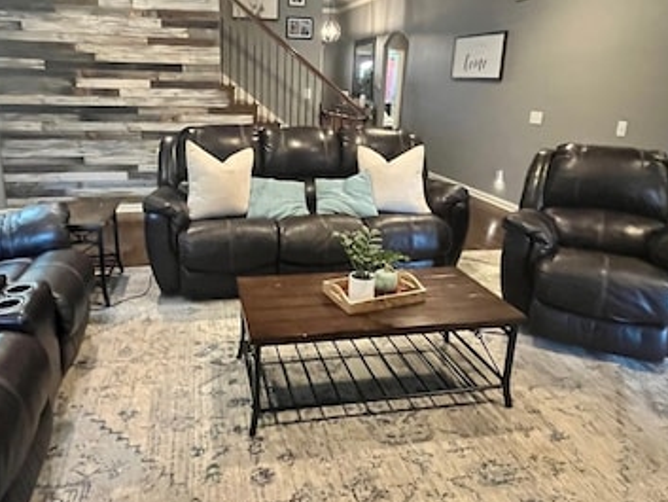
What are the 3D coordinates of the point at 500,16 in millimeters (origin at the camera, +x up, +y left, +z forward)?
(2616, -1801, 5382)

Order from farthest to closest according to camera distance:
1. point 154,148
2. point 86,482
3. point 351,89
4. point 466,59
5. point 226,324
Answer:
point 351,89 > point 466,59 > point 154,148 > point 226,324 > point 86,482

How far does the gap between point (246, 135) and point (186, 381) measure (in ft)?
5.82

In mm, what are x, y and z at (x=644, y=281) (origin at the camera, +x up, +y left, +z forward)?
(-120, -1468, 2582)

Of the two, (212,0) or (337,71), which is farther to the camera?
(337,71)

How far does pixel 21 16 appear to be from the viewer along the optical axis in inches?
158

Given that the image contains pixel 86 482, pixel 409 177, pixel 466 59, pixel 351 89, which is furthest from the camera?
pixel 351 89

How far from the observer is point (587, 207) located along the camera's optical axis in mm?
3084

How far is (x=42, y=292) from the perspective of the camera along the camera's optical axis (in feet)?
6.09

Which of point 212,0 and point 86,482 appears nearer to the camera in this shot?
point 86,482

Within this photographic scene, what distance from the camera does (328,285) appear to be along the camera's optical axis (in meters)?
2.25

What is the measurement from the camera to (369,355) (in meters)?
2.62

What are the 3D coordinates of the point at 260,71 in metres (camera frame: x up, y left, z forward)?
(2.06, 0.86, 5.31)

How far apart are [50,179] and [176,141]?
222cm

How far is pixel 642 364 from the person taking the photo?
8.97ft

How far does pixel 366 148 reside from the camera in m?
3.45

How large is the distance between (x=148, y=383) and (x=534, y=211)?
7.55 ft

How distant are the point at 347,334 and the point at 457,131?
5.10 metres

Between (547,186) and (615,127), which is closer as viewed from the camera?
(547,186)

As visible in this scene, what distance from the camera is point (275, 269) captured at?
299cm

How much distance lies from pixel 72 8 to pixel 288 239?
10.8 ft

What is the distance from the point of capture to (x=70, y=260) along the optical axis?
2.28 meters

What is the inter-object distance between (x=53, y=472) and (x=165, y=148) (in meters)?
2.11
